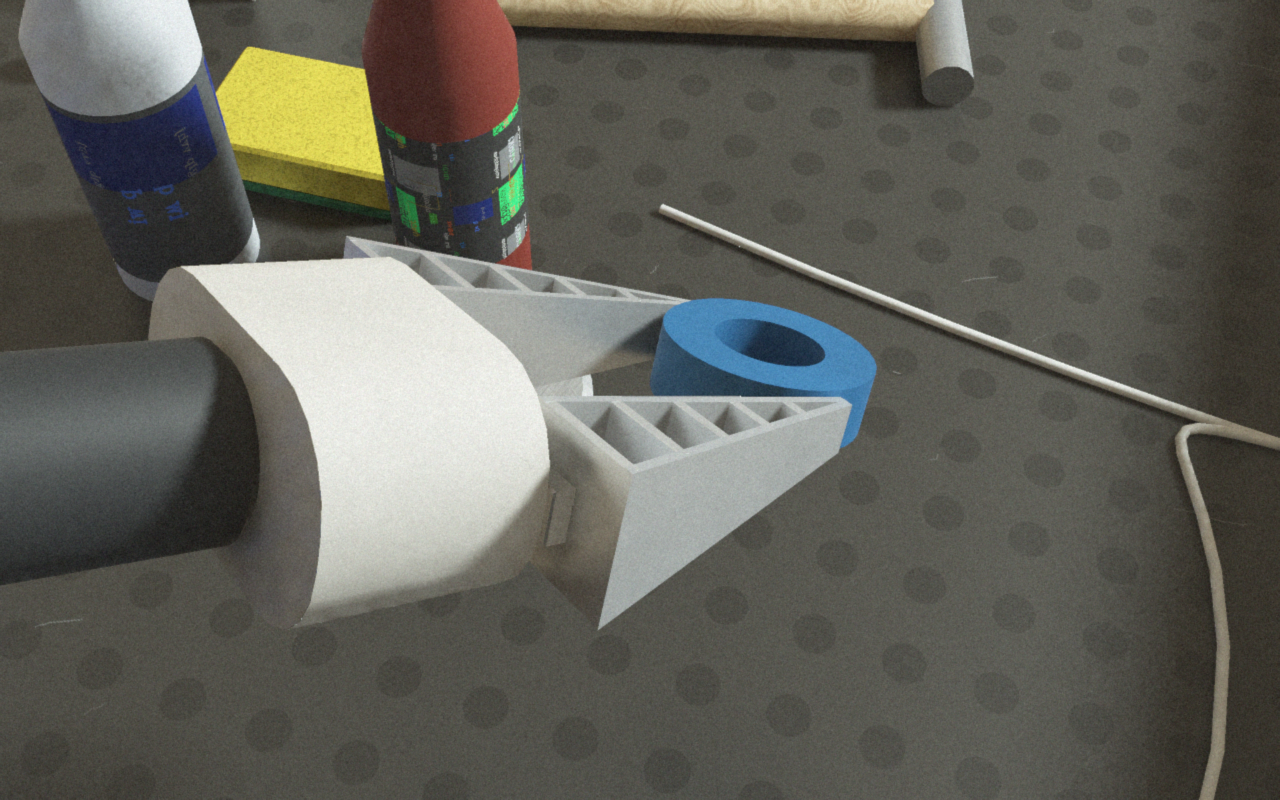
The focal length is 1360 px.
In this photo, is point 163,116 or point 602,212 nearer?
point 163,116

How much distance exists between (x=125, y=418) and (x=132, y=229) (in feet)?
1.183

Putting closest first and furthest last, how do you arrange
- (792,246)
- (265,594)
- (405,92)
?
1. (265,594)
2. (405,92)
3. (792,246)

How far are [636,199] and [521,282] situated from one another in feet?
0.982

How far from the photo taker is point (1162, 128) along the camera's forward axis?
71.0cm

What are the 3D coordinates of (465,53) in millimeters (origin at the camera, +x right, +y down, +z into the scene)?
(-65, -129, 505)

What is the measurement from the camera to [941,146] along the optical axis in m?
0.699

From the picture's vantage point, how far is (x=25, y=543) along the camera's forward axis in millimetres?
249

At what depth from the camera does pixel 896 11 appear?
727 mm

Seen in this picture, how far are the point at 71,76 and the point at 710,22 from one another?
0.342m

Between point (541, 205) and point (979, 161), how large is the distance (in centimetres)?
22.5

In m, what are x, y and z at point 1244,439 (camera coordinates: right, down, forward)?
(0.263, 0.017, 0.590)

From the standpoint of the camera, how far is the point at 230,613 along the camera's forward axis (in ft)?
1.754

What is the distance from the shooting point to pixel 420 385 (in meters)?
0.273

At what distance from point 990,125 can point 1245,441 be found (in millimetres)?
216

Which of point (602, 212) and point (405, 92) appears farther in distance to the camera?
point (602, 212)

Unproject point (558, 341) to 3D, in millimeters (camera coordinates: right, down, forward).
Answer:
(-23, -16, 376)

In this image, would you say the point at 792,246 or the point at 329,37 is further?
the point at 329,37

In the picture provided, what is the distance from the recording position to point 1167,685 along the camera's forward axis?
0.524m

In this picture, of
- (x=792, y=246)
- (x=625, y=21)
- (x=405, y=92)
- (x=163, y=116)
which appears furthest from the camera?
(x=625, y=21)

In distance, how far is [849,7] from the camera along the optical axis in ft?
2.387

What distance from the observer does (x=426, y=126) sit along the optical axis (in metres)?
0.522

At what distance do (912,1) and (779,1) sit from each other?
2.81 inches
